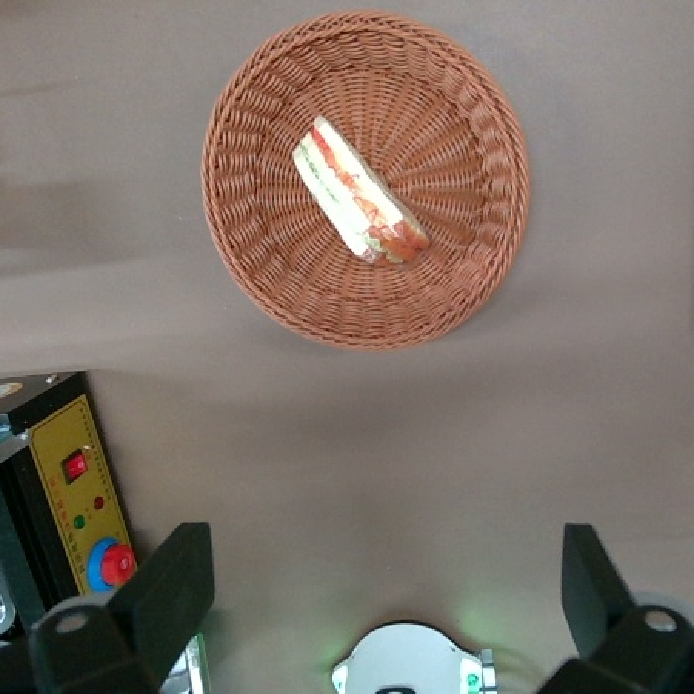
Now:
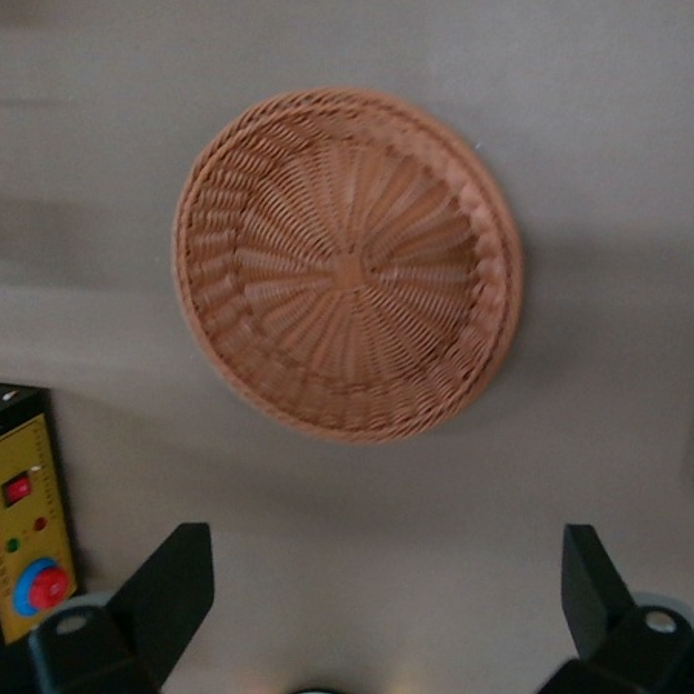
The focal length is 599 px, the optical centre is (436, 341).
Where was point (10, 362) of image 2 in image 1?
[42, 352]
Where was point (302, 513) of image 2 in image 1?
[352, 443]
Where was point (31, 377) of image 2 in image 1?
[67, 363]
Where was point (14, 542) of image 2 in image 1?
[80, 519]
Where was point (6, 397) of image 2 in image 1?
[49, 380]
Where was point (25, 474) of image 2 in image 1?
[79, 452]
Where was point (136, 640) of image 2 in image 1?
on the gripper
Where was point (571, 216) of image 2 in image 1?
[557, 105]
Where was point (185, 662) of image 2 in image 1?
[256, 628]
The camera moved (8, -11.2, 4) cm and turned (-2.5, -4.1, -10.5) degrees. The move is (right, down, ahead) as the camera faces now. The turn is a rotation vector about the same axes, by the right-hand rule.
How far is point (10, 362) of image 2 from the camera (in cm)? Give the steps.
Match in image 1: (42, 352)
Lens distortion: small
Without the rotation = (42, 352) rotated by (2.5, 4.1, 10.5) degrees = (106, 261)
Parallax in y = 261 - 362 = -101 px
Pixels from centre = 261 - 341 = -80 px
Depth = (focal length * move down - pixels from centre * move ahead) / parallax = (599 * (-11.2) - (-80) * 4) / (-101) = (-6708.8 - (-320)) / (-101) = -6388.8 / (-101) = 63.3 cm
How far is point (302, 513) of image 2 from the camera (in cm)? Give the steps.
Match in image 1: (352, 443)
Lens distortion: small
Without the rotation = (352, 443) rotated by (2.5, 4.1, 10.5) degrees = (381, 403)
Parallax in y = 403 - 513 = -110 px
Pixels from centre = 403 - 341 = 62 px
Depth = (focal length * move down - pixels from centre * move ahead) / parallax = (599 * (-11.2) - 62 * 4) / (-110) = (-6708.8 - 248) / (-110) = -6956.8 / (-110) = 63.2 cm
